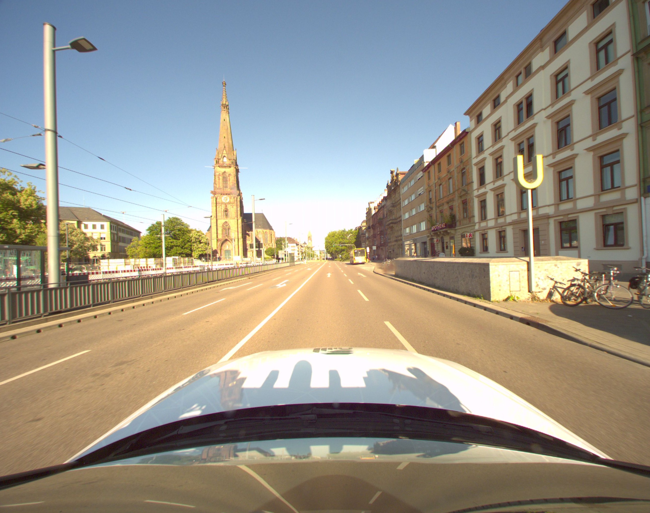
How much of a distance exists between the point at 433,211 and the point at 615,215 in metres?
23.3

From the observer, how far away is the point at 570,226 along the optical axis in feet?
59.9

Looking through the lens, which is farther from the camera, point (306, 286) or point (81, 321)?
point (306, 286)

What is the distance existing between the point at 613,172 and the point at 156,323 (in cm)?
2364

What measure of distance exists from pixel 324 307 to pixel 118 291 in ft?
27.2

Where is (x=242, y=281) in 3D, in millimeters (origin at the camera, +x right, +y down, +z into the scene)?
(-7518, 2218, 20972)

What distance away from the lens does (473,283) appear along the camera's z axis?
8.49m

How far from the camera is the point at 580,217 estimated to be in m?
15.6

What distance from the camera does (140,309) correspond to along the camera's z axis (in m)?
9.30

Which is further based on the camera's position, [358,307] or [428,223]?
[428,223]

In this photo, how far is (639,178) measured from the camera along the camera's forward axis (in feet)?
41.2

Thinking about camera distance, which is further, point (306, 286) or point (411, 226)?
point (411, 226)

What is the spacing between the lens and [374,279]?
1765 centimetres

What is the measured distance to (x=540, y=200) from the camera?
60.3 ft

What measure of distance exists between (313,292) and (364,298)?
8.59ft

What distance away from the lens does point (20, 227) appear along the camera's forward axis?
45709 mm

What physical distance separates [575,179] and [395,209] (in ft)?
140

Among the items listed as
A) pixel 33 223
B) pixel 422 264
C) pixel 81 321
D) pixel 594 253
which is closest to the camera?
pixel 81 321

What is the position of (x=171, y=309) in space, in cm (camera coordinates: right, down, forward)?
(-567, 193, 872)

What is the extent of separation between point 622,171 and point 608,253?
4.49 metres

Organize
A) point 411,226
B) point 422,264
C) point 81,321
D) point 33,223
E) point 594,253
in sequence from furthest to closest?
point 33,223
point 411,226
point 594,253
point 422,264
point 81,321

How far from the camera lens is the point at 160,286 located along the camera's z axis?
39.0 feet

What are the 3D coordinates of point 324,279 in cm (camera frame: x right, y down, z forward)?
(-40, 178, 1790)
